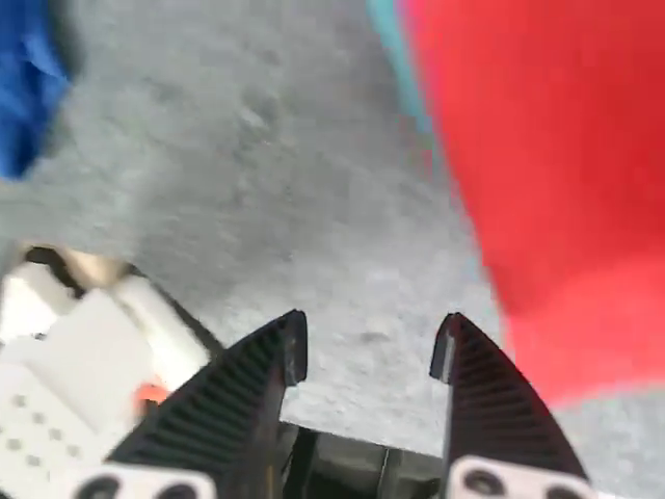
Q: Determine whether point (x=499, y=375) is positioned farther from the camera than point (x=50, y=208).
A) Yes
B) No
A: B
